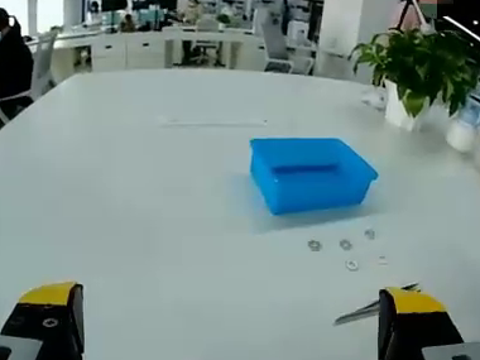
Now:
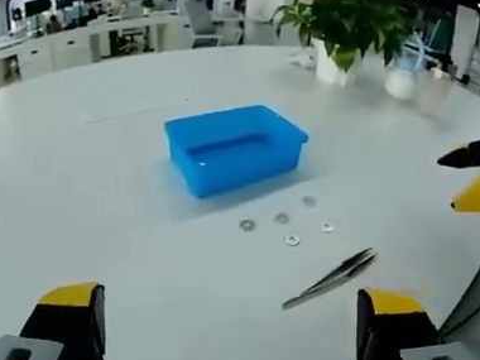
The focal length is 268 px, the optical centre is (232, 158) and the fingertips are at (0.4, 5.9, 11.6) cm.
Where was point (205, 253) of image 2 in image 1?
[272, 264]
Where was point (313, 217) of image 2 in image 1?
[372, 249]
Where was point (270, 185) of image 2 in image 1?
[339, 213]
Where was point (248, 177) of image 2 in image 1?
[320, 203]
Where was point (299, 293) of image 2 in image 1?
[352, 311]
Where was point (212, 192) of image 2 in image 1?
[286, 211]
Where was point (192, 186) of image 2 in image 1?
[269, 203]
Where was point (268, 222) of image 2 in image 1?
[332, 246]
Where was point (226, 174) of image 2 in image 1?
[301, 197]
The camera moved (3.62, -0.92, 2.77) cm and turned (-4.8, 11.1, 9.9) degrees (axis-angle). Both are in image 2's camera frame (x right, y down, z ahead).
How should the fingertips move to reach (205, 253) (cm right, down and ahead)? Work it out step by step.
In image 1: (272, 264)
Lens distortion: too large to triangulate
Estimated depth ≈ 26.4 cm
Right of the camera ≈ -2.8 cm
Down from the camera ≈ 9.8 cm
Offset = (right, down, depth) - fingertips = (-2.8, 9.8, 26.4) - (0.4, 5.9, 11.6) = (-3.2, 3.9, 14.8) cm
Would closing now pinch that exact spot? no
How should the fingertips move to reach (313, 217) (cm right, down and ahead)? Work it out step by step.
In image 1: (372, 249)
Lens distortion: too large to triangulate
Estimated depth ≈ 30.8 cm
Right of the camera ≈ 9.9 cm
Down from the camera ≈ 7.1 cm
Offset = (right, down, depth) - fingertips = (9.9, 7.1, 30.8) - (0.4, 5.9, 11.6) = (9.5, 1.2, 19.2) cm
Would closing now pinch that exact spot? no
